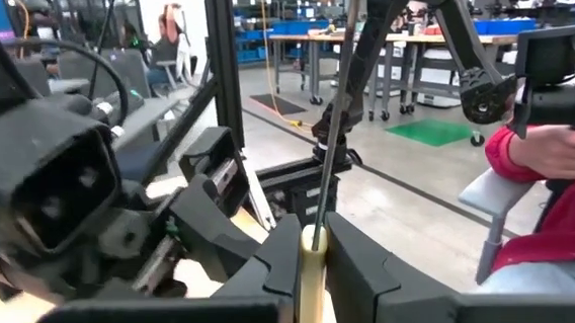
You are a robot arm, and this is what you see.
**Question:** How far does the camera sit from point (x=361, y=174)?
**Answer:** About 2766 millimeters.

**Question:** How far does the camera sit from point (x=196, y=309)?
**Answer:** About 35 millimeters.

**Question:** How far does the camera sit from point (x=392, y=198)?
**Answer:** About 2377 millimeters.

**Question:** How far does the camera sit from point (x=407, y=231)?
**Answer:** About 1984 millimeters.

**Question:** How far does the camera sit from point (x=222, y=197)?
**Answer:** About 225 millimeters.

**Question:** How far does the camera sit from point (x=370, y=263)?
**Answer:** About 70 millimeters.

